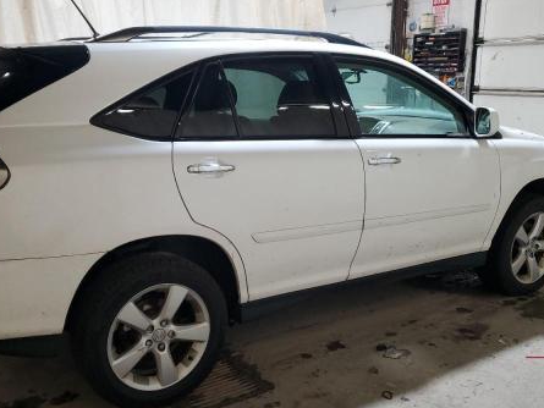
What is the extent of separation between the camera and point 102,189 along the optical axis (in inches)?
83.2

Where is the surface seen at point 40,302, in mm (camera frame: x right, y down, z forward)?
(-872, 371, 2076)

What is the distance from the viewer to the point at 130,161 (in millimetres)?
2172

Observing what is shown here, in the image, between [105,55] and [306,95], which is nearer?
[105,55]

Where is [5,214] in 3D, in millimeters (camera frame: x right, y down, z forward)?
(-946, 37, 1952)

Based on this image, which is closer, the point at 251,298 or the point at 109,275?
the point at 109,275

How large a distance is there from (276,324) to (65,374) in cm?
123

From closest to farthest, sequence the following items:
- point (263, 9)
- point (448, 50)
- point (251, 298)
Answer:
point (251, 298) → point (263, 9) → point (448, 50)

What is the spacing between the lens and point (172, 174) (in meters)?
2.26

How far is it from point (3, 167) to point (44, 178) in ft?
0.47

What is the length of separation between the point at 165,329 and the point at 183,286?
8.0 inches

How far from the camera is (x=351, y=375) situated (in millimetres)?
2804

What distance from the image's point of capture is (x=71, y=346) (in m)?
2.27

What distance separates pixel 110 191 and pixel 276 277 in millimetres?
924

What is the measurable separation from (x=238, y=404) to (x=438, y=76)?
23.6 feet

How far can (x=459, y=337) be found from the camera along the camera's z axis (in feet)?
10.6

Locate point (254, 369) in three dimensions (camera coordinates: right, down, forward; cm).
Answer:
(-9, 84, 283)

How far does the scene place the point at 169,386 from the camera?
244 centimetres

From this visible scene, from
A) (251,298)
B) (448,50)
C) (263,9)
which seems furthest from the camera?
(448,50)

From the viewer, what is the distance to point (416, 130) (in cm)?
319

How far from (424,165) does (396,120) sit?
0.36 meters

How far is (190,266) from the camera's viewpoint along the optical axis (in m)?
2.38

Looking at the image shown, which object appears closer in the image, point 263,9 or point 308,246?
point 308,246
